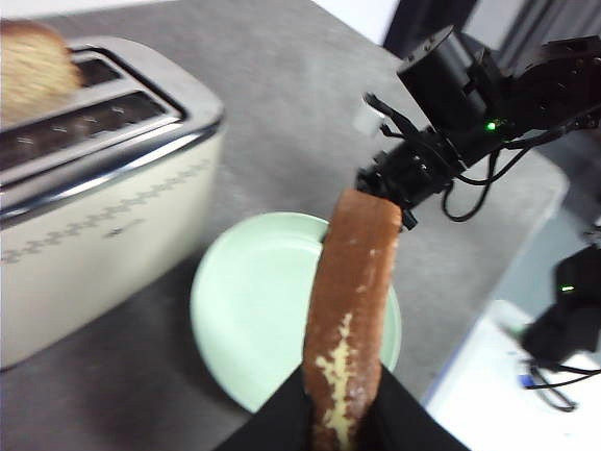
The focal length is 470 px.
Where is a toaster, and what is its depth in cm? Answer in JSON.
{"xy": [94, 207], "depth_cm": 32.6}
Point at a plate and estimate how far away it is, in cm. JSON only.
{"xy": [250, 311], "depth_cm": 46.8}
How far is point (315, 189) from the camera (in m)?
0.677
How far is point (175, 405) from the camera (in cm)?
41.5
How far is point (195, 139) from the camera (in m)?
0.379
